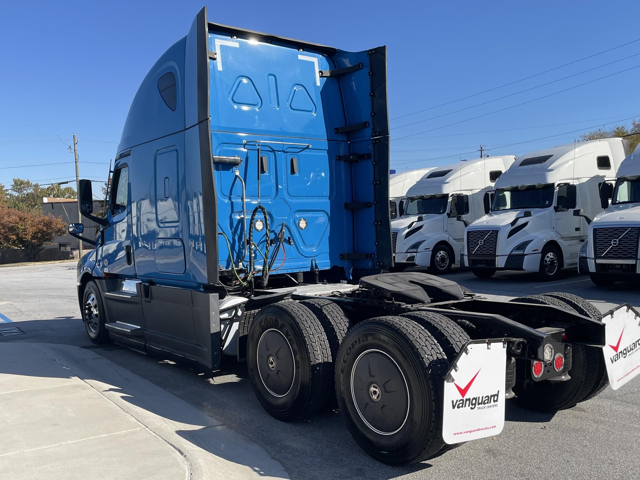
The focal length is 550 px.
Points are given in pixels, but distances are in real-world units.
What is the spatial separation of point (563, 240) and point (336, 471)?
13043 mm

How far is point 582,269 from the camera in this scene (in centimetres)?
1327

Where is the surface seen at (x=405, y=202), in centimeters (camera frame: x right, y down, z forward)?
(301, -131, 1931)

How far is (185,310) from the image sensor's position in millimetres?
5922

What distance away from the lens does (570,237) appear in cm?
1514

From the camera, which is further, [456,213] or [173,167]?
[456,213]

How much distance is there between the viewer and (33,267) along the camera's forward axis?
123ft

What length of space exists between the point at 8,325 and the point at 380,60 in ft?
29.2

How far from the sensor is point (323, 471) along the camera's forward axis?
3.80 meters

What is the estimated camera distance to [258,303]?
570 centimetres

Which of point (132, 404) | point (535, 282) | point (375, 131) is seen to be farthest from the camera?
point (535, 282)

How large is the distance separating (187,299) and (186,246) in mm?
584

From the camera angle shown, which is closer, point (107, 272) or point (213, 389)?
point (213, 389)

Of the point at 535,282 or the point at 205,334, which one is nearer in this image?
the point at 205,334

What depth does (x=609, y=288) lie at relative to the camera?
13.2 metres

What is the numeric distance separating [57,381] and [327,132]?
4.18 meters

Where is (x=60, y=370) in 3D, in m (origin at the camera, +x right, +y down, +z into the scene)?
(-3.12, 1.57, 6.61)

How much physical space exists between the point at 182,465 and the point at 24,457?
3.96 ft

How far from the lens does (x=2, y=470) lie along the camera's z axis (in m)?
3.79

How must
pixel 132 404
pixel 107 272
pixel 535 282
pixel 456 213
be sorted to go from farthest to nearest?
pixel 456 213
pixel 535 282
pixel 107 272
pixel 132 404

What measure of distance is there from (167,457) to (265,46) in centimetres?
445

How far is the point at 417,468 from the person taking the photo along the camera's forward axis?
3.77m

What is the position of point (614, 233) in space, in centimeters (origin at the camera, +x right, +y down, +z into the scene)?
(658, -14, 1234)
